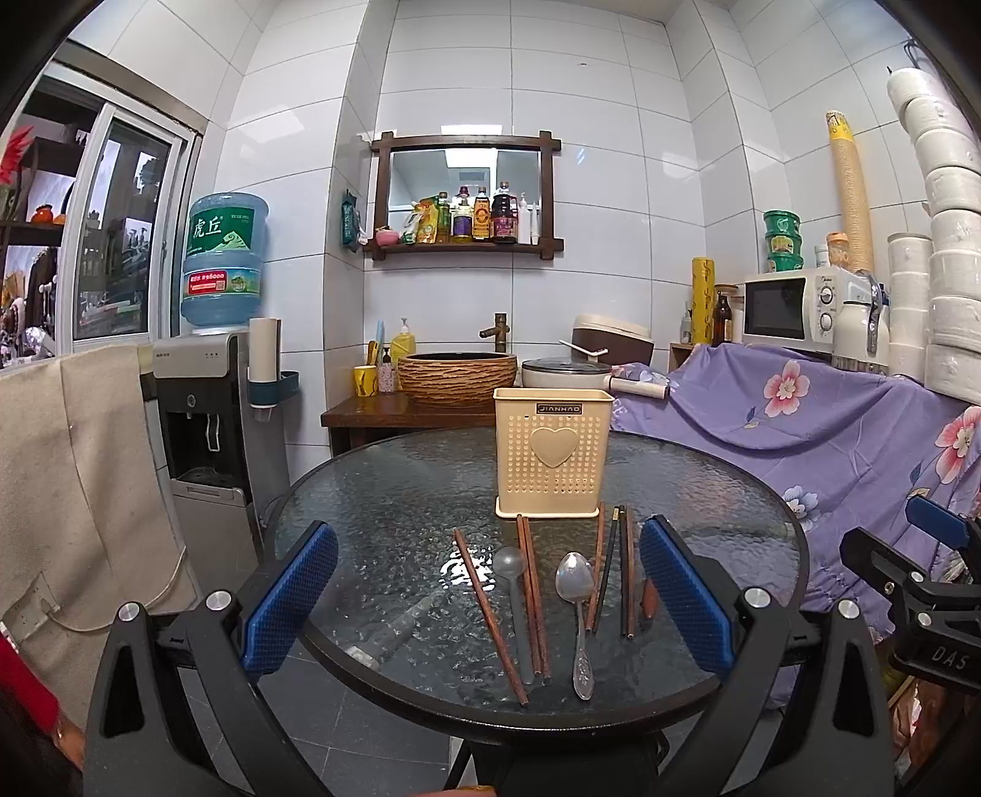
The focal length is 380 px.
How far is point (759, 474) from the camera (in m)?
0.730
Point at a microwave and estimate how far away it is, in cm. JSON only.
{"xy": [791, 306], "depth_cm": 82.6}
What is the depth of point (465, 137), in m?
1.222
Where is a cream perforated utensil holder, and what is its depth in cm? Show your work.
Position in the image: (553, 453)
Endpoints: (497, 452), (605, 454)
Span in pixels = sqrt((605 - 497)^2 + (454 - 452)^2) = 108 px
Real span ≈ 13.2 cm
Depth = focal length * real span / span in pixels = 380 * 13.2 / 108 = 46.4 cm
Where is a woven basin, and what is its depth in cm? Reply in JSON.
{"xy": [456, 376], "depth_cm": 105.0}
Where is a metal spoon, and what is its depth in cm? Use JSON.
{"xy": [577, 602], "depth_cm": 29.7}
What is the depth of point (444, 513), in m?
0.478
